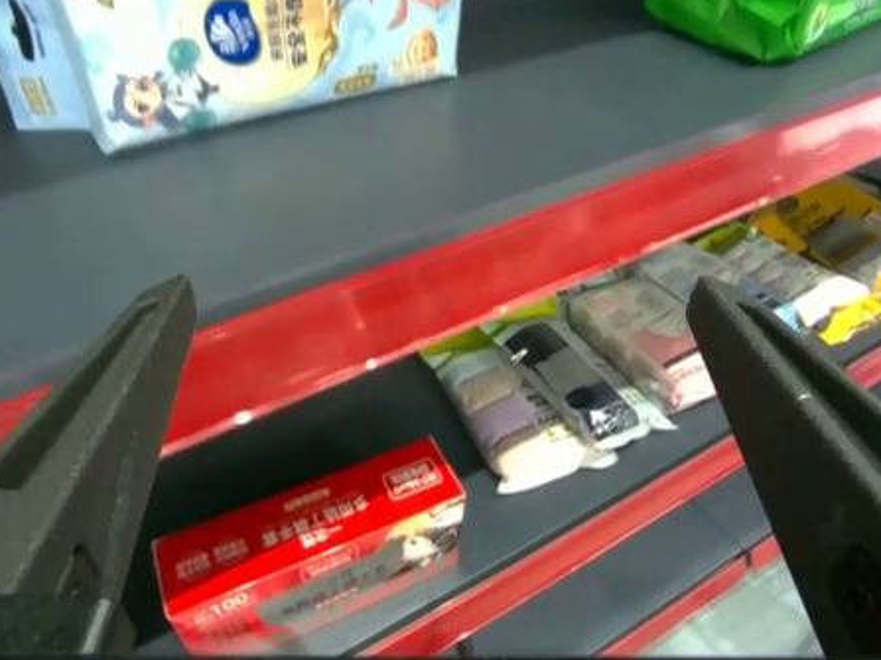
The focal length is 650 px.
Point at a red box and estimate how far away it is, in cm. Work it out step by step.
Location: (330, 546)
Edge pixels: (168, 618), (461, 507)
Size in pixels = √((461 − 168)² + (618 − 507)²) = 313 px
Physical size ≈ 24.1 cm
Distance = focal length × physical size ÷ size in pixels = 650 × 24.1 ÷ 313 = 50.0 cm
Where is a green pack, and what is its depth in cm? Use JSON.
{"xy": [767, 8], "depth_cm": 39.1}
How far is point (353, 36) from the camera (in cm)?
34.3
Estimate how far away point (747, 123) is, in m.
0.346
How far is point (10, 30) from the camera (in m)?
0.322
